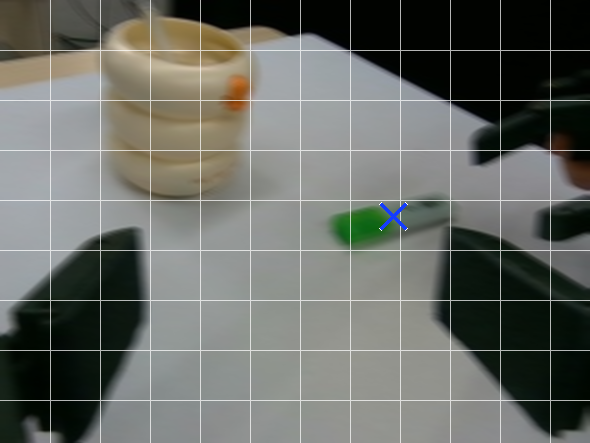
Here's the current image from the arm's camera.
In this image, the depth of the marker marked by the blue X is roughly 30.8 cm.
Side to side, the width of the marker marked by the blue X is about 2.5 cm.
